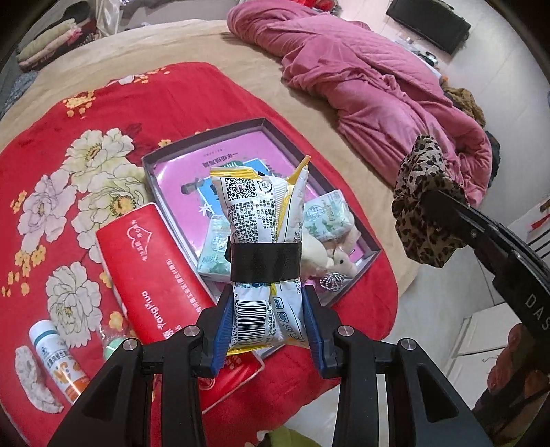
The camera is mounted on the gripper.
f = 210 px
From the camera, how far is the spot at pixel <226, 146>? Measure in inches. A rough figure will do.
13 in

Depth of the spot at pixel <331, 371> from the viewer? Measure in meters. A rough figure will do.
0.06 m

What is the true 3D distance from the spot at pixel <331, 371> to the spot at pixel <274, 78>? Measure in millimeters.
694 mm

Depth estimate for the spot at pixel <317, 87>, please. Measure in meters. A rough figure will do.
0.45 m

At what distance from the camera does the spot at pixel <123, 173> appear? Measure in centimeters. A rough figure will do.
26 cm

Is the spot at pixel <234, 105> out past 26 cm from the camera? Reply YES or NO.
YES

